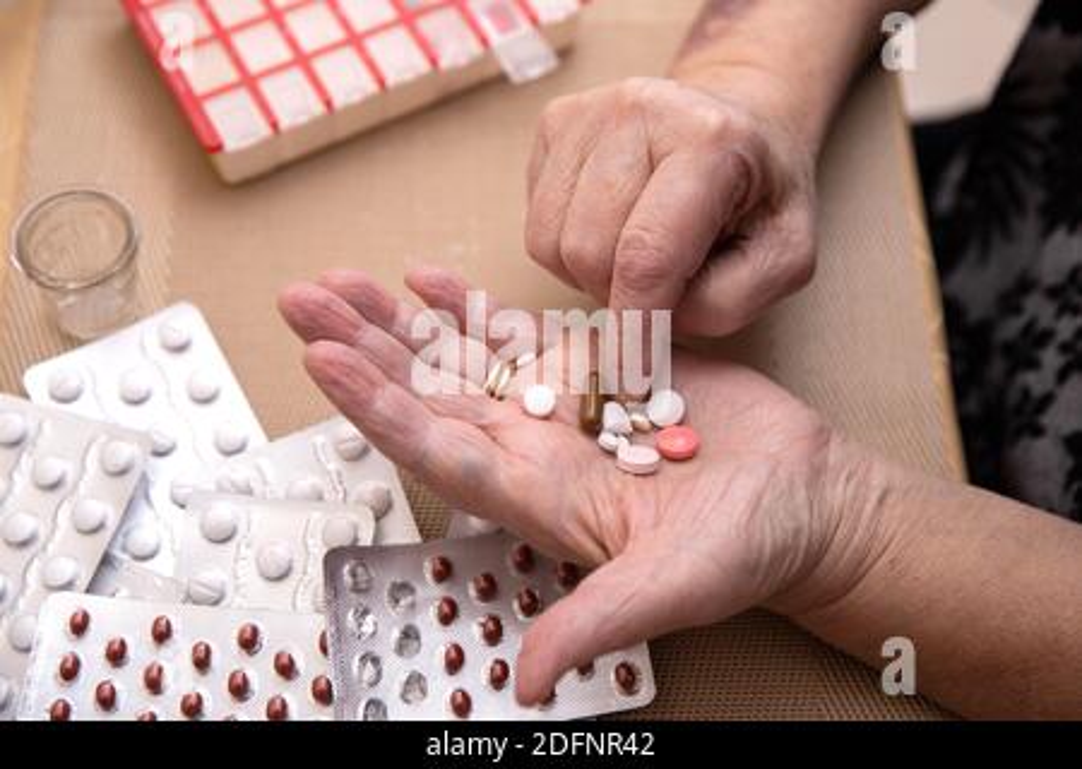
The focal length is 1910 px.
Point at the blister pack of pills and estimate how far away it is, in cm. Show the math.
Position in the image: (458, 635)
Edge pixels: (328, 611), (652, 671)
Apparent size = √((652 − 328)² + (671 − 611)²) = 330 px
Real size ≈ 9.1 cm
Depth = focal length × real size ÷ apparent size = 1910 × 9.1 ÷ 330 = 52.7 cm
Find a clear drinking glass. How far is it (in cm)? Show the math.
Position in the image: (80, 258)
Edge pixels: (56, 193), (109, 330)
Apparent size = √((109 − 56)² + (330 − 193)²) = 147 px
Real size ≈ 4.6 cm
Depth = focal length × real size ÷ apparent size = 1910 × 4.6 ÷ 147 = 59.8 cm
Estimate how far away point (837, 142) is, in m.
0.635
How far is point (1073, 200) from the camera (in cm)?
63.3
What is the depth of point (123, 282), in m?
0.594
